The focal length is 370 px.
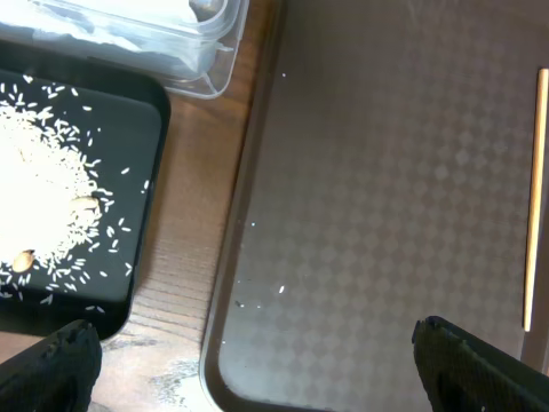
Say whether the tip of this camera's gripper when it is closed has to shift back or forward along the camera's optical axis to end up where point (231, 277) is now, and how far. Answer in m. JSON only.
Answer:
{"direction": "forward", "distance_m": 0.201}

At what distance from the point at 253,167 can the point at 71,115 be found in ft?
0.478

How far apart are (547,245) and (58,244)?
0.423 m

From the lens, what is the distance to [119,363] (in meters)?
0.279

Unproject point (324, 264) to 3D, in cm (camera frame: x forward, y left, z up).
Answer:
(31.3, -4.1, -4.9)

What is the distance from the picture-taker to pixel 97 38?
0.240 metres

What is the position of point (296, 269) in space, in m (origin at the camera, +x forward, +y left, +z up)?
(0.308, -0.018, -0.052)

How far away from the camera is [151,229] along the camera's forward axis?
0.940 feet

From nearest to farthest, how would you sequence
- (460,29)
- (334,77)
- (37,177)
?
1. (37,177)
2. (334,77)
3. (460,29)

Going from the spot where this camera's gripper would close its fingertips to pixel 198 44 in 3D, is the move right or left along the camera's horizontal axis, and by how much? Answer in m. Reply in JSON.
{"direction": "left", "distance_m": 0.039}

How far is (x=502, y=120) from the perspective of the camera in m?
0.350

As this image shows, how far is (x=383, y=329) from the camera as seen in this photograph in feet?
1.057

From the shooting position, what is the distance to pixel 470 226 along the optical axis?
34.1 cm

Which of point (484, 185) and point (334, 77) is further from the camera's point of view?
point (484, 185)

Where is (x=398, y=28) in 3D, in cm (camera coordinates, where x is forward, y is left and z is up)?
(33.2, -10.9, 15.7)

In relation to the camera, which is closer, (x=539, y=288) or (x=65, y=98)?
(x=65, y=98)

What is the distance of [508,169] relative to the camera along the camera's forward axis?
35.0 cm

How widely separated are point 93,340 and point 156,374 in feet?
0.723

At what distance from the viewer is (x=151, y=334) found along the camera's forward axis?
284 mm

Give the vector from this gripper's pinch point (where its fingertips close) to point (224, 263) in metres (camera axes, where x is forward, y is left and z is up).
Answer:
(0.200, 0.034, -0.012)

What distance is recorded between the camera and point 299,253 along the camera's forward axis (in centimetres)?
30.9

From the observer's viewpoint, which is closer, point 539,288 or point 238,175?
point 238,175

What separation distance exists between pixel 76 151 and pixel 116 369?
17.0cm

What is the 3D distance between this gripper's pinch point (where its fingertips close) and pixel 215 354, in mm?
218

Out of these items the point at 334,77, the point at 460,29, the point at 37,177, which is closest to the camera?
the point at 37,177

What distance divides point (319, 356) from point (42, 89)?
304 mm

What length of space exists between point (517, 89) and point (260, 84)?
242 mm
